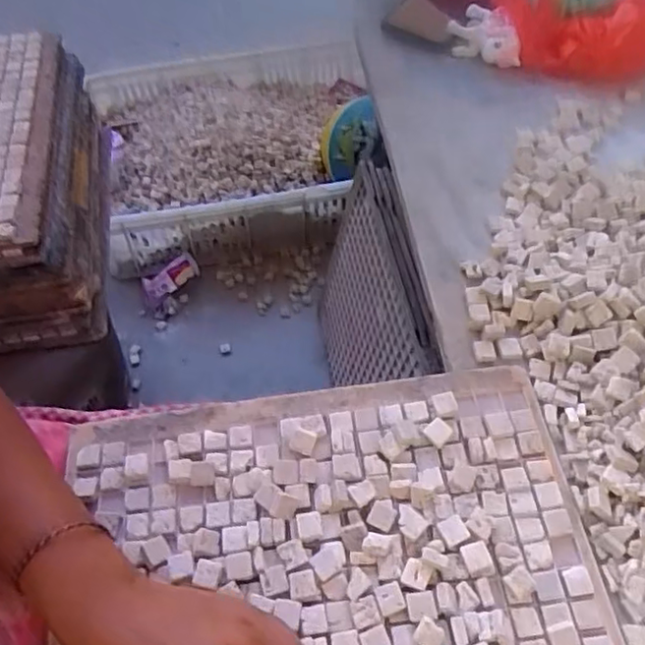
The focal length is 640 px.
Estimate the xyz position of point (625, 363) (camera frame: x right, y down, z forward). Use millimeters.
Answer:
(213, 29, 450)

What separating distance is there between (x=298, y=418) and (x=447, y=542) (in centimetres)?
12.8

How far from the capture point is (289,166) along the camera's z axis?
3.595 feet

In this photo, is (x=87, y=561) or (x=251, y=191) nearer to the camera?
(x=87, y=561)

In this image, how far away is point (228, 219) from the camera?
3.436 ft

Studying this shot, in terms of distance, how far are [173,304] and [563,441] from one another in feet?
2.478

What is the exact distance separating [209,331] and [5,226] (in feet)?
1.794

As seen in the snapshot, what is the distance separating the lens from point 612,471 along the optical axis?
0.416 metres

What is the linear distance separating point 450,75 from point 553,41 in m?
0.111

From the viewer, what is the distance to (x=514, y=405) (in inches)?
17.80

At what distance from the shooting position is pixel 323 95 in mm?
1242

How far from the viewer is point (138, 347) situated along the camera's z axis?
1.027m

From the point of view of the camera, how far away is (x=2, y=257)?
524 mm

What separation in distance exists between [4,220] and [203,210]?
19.44 inches

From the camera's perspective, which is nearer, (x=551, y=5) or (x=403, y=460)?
(x=403, y=460)

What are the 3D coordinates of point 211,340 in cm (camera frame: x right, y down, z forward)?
(-18.2, 3.0, 105.0)

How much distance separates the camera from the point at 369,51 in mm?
683

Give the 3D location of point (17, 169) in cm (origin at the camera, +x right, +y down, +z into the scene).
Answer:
(-27.0, -13.5, 56.6)

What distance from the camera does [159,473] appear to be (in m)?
0.431

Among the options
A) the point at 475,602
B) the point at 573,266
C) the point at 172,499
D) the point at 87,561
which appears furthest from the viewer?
the point at 573,266

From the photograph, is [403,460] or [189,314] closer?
[403,460]

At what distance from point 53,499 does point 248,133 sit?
841 mm

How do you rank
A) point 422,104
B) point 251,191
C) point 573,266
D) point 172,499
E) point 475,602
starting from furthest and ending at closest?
point 251,191
point 422,104
point 573,266
point 172,499
point 475,602
